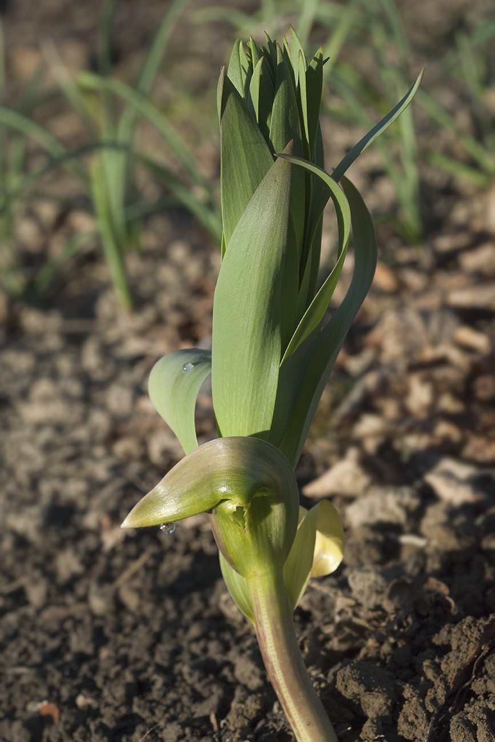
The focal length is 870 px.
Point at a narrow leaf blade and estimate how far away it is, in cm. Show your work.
Location: (376, 130)
Edge pixels: (333, 178), (423, 69)
Span in pixels = √((423 − 333)² + (178 − 69)²) = 141 px
Physical span ≈ 3.6 cm
Depth = focal length × physical span ÷ span in pixels = 870 × 3.6 ÷ 141 = 22.2 cm
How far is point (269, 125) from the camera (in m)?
0.226
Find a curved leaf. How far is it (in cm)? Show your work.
Location: (330, 333)
Edge pixels: (288, 458), (363, 202)
Span in pixels = √((363 − 288)² + (458 − 202)²) = 267 px
Physical span ≈ 7.5 cm
Depth = focal length × physical span ÷ span in pixels = 870 × 7.5 ÷ 267 = 24.4 cm
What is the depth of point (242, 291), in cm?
22.4
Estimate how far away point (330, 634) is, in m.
0.306
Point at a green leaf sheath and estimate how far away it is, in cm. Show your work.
Location: (224, 484)
Edge pixels: (135, 505), (297, 484)
Span in pixels = √((297 − 135)² + (505 − 484)²) = 163 px
Physical span ≈ 4.1 cm
Depth = focal length × physical span ÷ span in pixels = 870 × 4.1 ÷ 163 = 21.9 cm
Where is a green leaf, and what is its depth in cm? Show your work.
Location: (252, 311)
Edge pixels: (236, 433), (252, 119)
Span in pixels = √((252 − 236)² + (433 − 119)²) = 314 px
Physical span ≈ 8.2 cm
Depth = focal length × physical span ÷ span in pixels = 870 × 8.2 ÷ 314 = 22.7 cm
